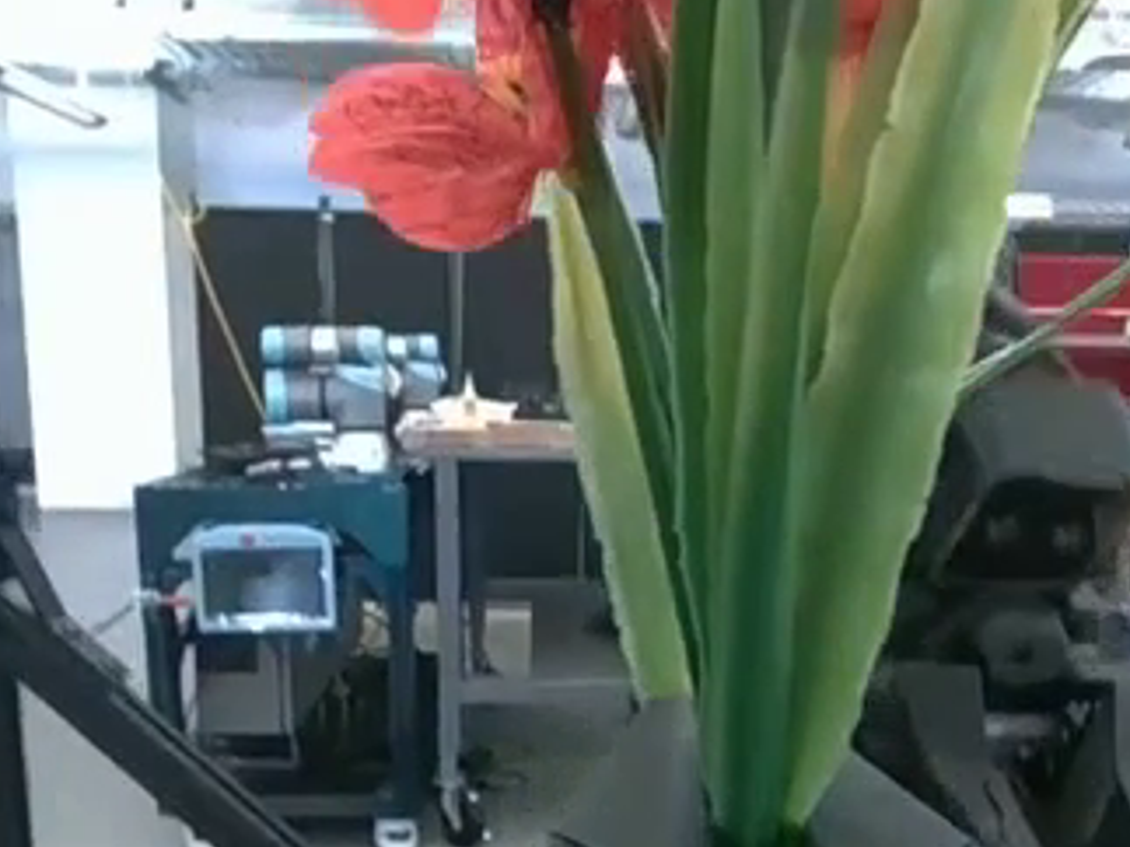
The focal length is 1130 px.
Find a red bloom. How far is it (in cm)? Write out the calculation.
Location: (425, 141)
Endpoints: (383, 219), (479, 81)
Size in the image = √((479 − 383)² + (219 − 81)²) = 168 px
Actual size ≈ 1.8 cm
Distance from the camera = focal length × actual size / size in the image = 1130 × 1.8 / 168 = 12.1 cm
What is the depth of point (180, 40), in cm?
444.3
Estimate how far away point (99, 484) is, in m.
4.73
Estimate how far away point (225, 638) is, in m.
2.46
